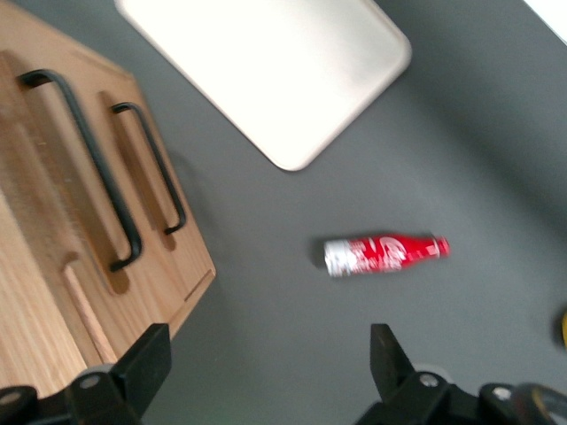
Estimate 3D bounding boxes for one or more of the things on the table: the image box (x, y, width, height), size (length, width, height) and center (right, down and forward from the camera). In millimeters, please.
1. red coca-cola bottle: [324, 234, 126, 43], [192, 50, 42], [162, 60, 527] mm

